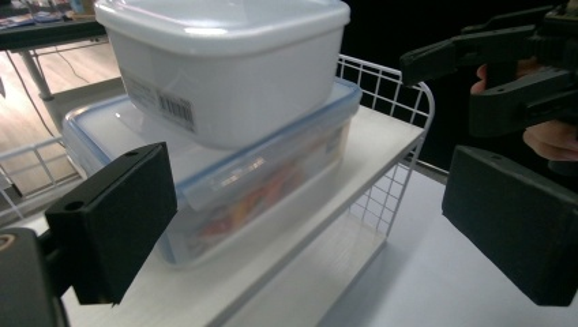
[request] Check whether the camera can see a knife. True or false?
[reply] False
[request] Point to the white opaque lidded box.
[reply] (x=225, y=70)
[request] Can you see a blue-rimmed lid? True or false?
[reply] True
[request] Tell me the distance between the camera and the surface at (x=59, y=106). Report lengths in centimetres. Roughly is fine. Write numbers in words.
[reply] One hundred thirty-six centimetres
